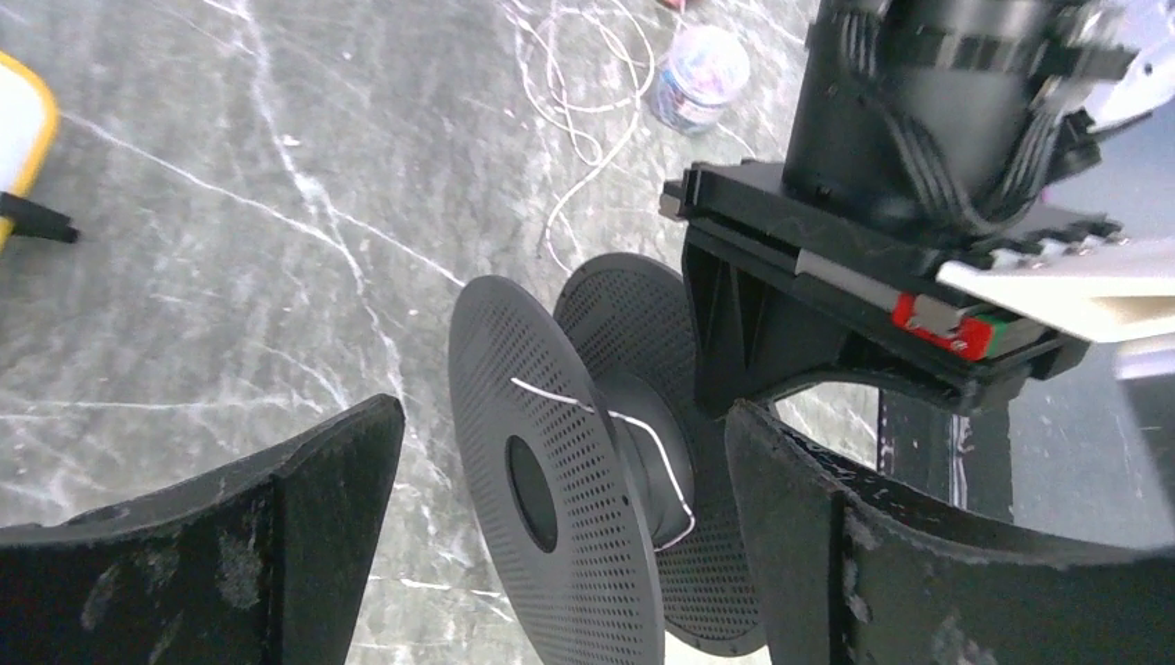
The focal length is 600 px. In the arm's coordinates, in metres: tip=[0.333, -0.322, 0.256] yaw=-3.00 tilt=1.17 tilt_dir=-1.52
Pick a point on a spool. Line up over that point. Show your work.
Spool: pixel (554, 514)
Spot straight below the gripper: (517, 446)
Gap right in the image ≈ 0.016 m
Gap up in the image ≈ -0.028 m
Image right, in the arm's axes = (cos(yaw), sin(yaw)) = (cos(-3.00), sin(-3.00)) = (-0.990, -0.141)
Image up, in the arm's axes = (-sin(yaw), cos(yaw)) = (0.141, -0.990)
Move = gap right × image right + gap up × image up = 0.016 × (-0.990, -0.141) + (-0.028) × (0.141, -0.990) = (-0.020, 0.025) m
Goal = tip + move = (0.333, -0.322) + (-0.020, 0.025) = (0.313, -0.297) m
Distance to move = √((-0.020)² + 0.025²) = 0.032 m
Lined up before the move (within 0.02 m)? 0.032 ≥ 0.02, so no
